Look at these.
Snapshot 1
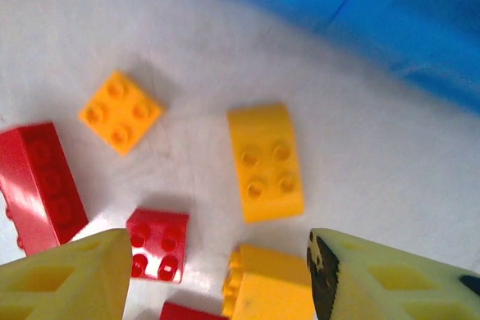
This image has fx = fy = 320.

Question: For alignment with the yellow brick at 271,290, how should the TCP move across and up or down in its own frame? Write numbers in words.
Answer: Three centimetres right; seven centimetres down.

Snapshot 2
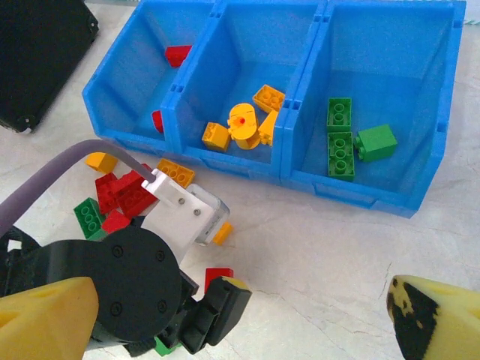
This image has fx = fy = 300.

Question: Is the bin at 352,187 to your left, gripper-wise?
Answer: Nope.

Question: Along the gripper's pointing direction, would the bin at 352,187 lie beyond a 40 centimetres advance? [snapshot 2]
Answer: Nope.

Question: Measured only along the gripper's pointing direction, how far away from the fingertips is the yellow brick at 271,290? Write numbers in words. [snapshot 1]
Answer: Four centimetres.

